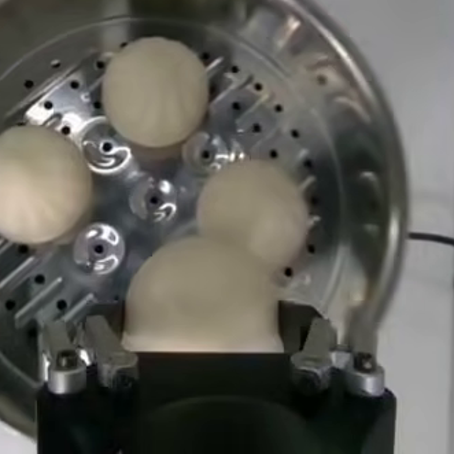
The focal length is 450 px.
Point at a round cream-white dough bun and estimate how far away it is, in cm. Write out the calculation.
Location: (154, 85)
Edges: (154, 37), (154, 147)
Size in the image = 147 - 37 = 110 px
True size ≈ 7.4 cm
Distance = focal length × true size / size in the image = 450 × 7.4 / 110 = 30.3 cm
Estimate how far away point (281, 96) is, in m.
0.34
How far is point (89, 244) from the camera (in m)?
0.31
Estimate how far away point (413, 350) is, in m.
0.46
